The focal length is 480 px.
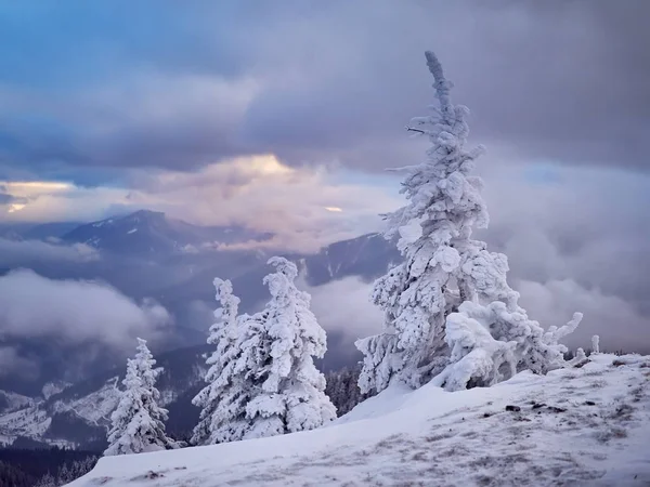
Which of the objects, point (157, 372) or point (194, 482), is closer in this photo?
point (194, 482)

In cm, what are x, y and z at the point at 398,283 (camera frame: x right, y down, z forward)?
(282, 153, 1855)

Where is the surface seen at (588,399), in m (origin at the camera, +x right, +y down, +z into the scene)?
(4.92, 2.92, 8.97)

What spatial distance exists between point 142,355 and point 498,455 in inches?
1073

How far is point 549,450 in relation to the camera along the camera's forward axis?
22.8ft

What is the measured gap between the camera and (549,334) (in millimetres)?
15078

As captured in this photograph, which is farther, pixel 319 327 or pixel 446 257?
pixel 319 327

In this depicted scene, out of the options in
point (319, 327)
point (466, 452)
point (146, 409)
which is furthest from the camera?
point (146, 409)

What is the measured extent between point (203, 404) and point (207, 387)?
3.26 feet

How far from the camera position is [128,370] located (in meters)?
30.0

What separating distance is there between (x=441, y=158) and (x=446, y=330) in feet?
22.3

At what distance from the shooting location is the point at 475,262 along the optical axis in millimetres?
17125

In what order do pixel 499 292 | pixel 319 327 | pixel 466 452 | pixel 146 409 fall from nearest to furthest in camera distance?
1. pixel 466 452
2. pixel 499 292
3. pixel 319 327
4. pixel 146 409

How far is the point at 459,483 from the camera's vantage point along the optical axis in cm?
645

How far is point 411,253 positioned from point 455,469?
11.8 meters

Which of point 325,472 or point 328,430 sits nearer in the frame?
point 325,472

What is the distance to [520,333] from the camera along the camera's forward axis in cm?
1479

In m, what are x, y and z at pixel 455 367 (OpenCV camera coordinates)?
(3.62, 3.44, 13.34)

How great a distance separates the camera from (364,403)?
1702cm

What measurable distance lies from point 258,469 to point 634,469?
5.47 m

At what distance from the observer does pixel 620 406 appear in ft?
27.0

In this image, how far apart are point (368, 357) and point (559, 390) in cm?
986

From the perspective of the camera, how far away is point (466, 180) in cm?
1748
